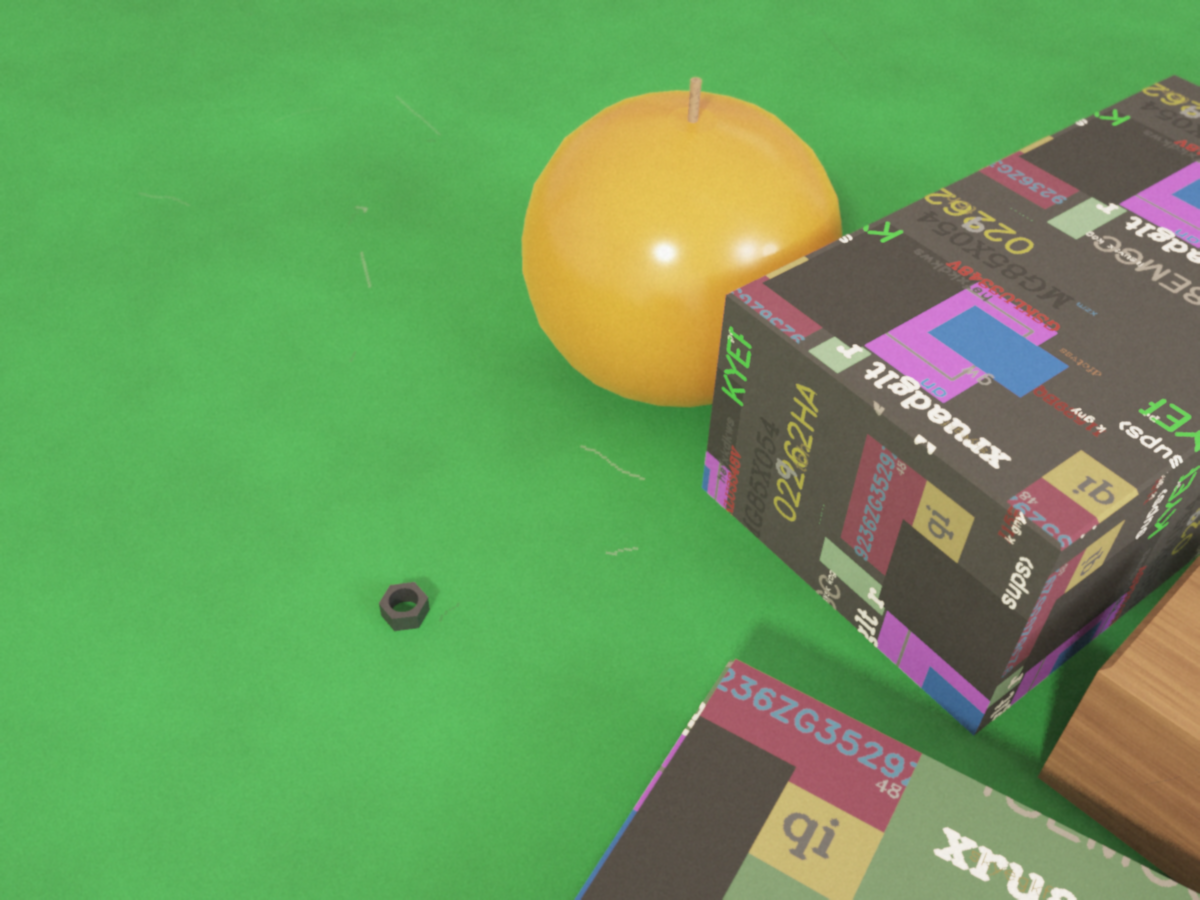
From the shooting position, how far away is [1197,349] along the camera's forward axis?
0.244m

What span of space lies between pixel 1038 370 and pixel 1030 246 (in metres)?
0.043

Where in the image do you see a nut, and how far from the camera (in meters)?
[401, 596], 0.271 meters

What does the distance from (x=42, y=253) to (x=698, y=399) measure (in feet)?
0.692

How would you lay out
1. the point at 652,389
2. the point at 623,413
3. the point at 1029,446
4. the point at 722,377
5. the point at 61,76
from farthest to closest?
the point at 61,76, the point at 623,413, the point at 652,389, the point at 722,377, the point at 1029,446

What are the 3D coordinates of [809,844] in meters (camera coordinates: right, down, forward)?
(0.036, 0.069, 0.206)

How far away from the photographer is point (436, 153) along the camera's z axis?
1.327 feet

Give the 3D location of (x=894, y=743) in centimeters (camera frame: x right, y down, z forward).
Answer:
(5.5, 5.5, 22.0)

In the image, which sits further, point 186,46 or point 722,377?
point 186,46

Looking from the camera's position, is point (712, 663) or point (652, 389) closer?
point (712, 663)

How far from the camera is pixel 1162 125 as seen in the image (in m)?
0.305

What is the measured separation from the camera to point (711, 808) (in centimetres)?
21.0

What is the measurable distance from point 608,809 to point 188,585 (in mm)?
112

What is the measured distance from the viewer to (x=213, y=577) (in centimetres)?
27.7

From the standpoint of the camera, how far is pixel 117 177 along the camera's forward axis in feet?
1.281

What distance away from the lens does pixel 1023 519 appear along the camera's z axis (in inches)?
8.31

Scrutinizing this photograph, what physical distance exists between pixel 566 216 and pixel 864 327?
76 mm

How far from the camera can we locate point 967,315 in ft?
0.820
